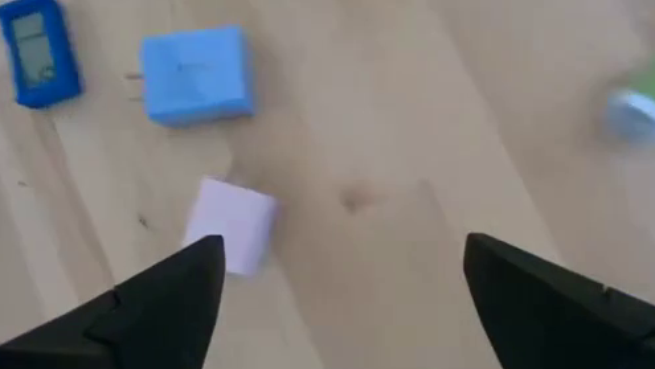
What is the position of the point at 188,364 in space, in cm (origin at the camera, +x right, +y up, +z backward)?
(-2.7, -3.5, -8.3)

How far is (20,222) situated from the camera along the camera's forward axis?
0.827ft

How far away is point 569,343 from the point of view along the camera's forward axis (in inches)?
2.83

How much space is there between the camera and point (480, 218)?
0.238 m

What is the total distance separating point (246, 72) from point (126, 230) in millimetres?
117

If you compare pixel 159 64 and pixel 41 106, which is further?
pixel 41 106

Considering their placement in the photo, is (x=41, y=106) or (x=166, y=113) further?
(x=41, y=106)

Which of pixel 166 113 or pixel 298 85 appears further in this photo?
pixel 298 85

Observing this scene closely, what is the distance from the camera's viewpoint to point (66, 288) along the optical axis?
0.248 meters

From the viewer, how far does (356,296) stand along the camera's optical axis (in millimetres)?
239

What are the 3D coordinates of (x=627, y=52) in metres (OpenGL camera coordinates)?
(0.165, 0.073, -0.241)

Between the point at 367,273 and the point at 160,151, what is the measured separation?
13.9 centimetres

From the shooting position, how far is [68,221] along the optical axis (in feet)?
0.822

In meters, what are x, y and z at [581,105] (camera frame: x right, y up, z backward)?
(0.139, 0.044, -0.240)

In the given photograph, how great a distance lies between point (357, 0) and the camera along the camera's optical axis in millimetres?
250

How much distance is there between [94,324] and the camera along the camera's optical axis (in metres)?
0.061

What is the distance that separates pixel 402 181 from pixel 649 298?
141mm

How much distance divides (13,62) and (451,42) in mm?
256

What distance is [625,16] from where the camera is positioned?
242 mm

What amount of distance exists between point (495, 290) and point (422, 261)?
14.7 centimetres

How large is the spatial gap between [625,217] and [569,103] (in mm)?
67
